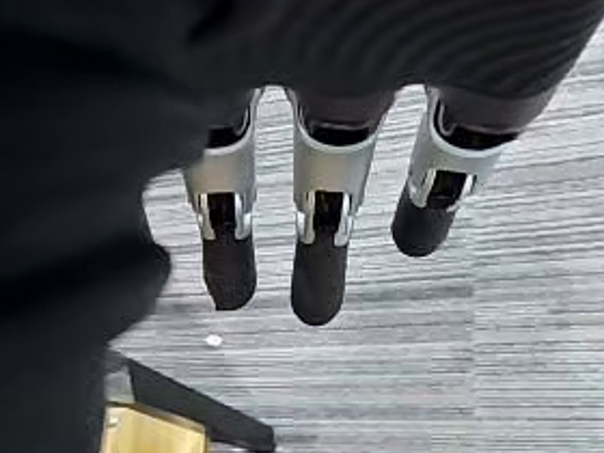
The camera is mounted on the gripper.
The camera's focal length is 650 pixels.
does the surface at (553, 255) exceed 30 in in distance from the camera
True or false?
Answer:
false
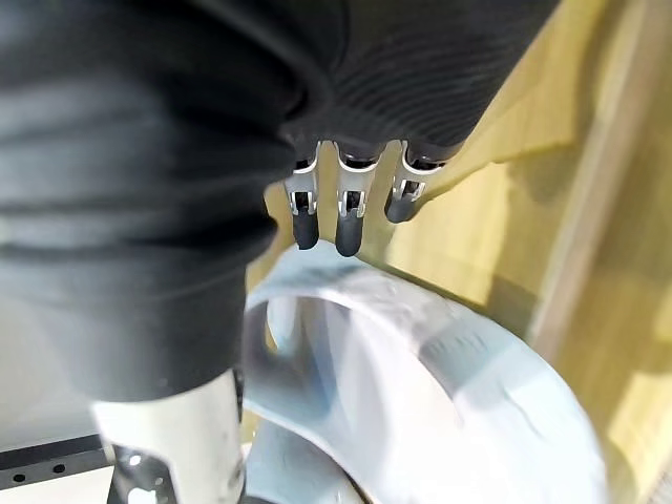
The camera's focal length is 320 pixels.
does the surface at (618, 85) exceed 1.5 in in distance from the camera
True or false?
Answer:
true
